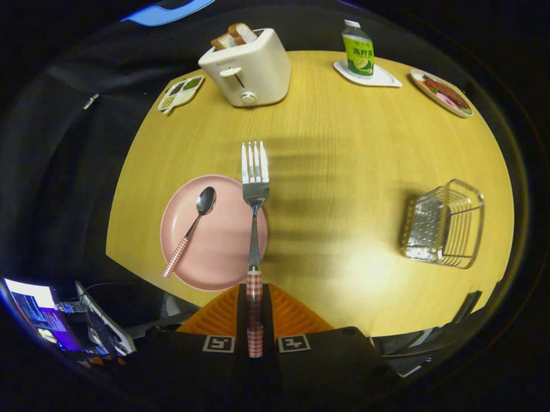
> What's the distance to the pink plate near (x=223, y=252) from the camera position (m)? Number only.
0.287
> Check if the surface at (x=358, y=232) is closer to camera than the small divided dish near (x=180, y=92).
yes
> how far away is the spoon near (x=191, y=229) from the camera in this shot
(Unit: m) Number only.
0.305
> When you look at this picture and think about how far things are from the camera, which would you say is nearer, the surface at (x=118, y=227) or the surface at (x=413, y=230)?
surface at (x=413, y=230)
